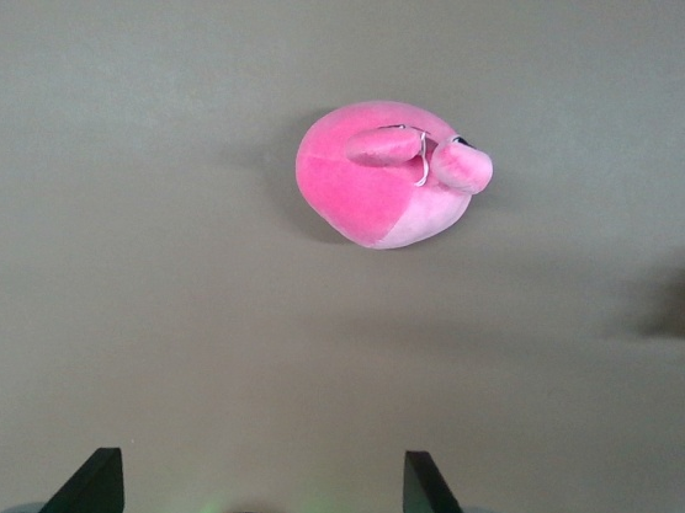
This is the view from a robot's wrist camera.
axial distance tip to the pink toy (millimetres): 270
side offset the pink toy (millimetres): 89 right
